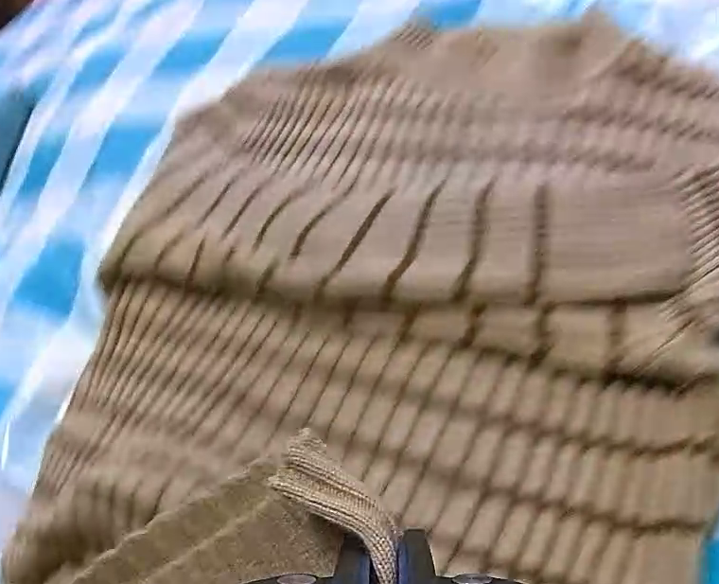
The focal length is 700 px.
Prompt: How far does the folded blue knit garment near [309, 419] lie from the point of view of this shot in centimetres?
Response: I can't spot any folded blue knit garment.

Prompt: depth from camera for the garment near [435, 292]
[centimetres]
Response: The camera is 29.5 cm from the garment near [435, 292].

